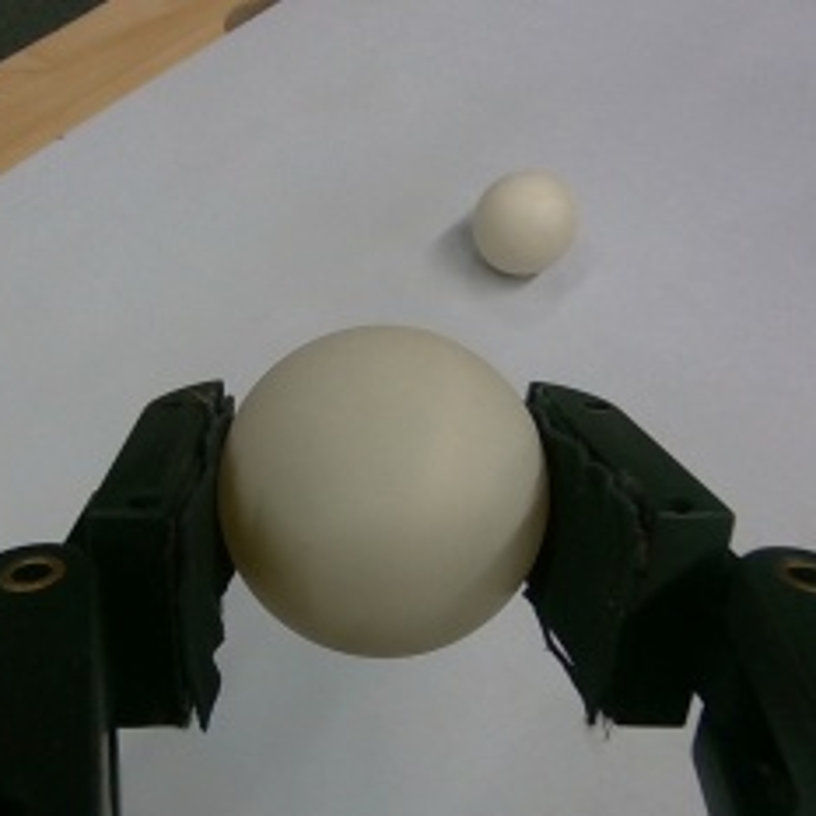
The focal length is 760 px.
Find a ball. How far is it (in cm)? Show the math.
Position in the image: (523, 225)
Edge pixels: (474, 224), (576, 224)
Apparent size = 576 − 474 = 102 px
Real size ≈ 3.8 cm
Depth = focal length × real size ÷ apparent size = 760 × 3.8 ÷ 102 = 28.3 cm
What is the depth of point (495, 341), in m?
0.297
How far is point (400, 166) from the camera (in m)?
0.346
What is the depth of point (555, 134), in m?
0.355
